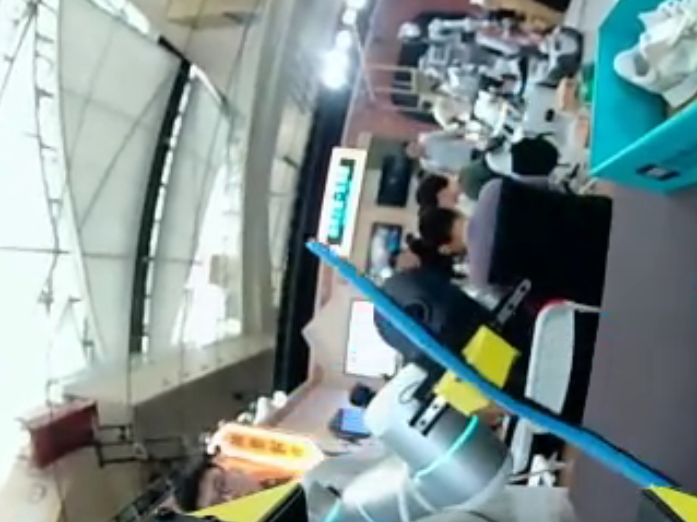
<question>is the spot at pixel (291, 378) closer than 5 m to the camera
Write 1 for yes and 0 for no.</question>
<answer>0</answer>
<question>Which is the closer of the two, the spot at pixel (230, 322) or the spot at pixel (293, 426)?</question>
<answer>spot at pixel (293, 426)</answer>
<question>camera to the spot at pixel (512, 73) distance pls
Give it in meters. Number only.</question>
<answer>4.65</answer>
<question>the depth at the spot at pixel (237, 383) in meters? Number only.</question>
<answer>7.39</answer>
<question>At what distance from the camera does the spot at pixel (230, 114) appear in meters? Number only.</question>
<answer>6.77</answer>
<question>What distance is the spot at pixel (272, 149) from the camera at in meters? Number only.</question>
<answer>7.32</answer>
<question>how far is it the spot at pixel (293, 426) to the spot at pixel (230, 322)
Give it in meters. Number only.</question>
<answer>2.23</answer>
